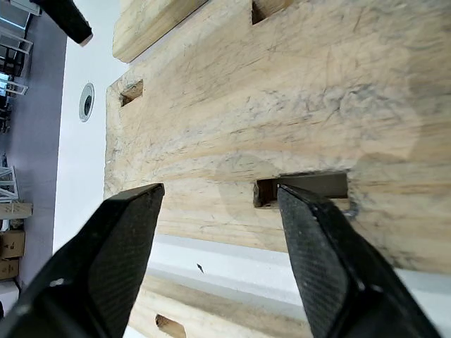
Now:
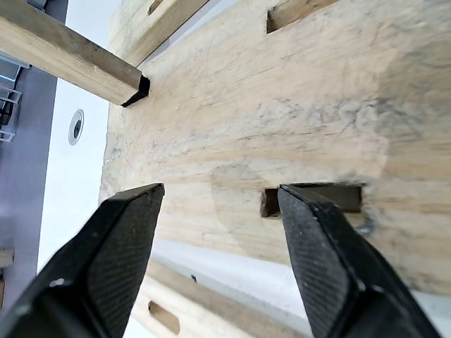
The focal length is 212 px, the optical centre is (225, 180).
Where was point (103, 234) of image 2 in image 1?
on the gripper
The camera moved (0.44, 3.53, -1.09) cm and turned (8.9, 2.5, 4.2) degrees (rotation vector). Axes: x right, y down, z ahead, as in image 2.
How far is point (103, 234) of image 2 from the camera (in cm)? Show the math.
Same point in image 1: it moves with the camera, so can't triangulate
Depth by eye ~ 5.8 cm
